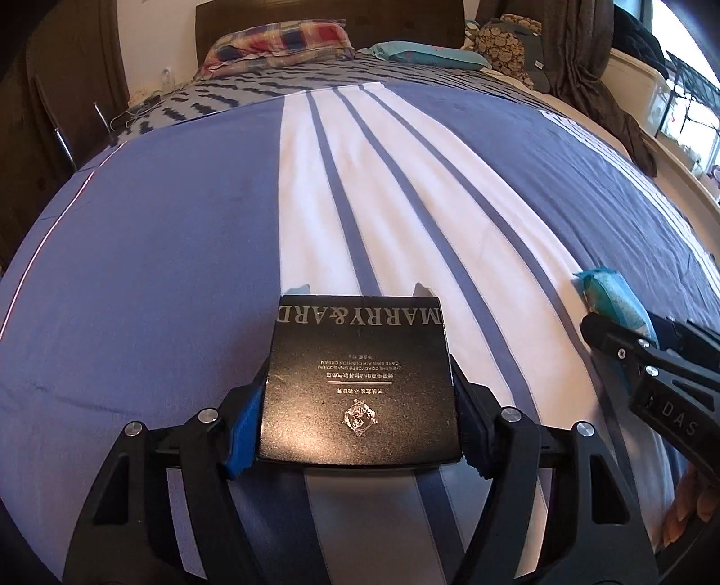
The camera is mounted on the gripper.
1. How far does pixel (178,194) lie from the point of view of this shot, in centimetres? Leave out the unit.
20.9
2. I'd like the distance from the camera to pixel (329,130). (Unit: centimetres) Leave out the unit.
28.3
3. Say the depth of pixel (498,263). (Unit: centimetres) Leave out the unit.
15.5
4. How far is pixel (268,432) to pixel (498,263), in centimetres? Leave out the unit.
15.1
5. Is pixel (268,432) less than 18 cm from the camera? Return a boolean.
true
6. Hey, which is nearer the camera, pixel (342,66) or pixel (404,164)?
pixel (404,164)
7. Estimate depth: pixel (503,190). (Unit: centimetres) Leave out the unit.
20.7
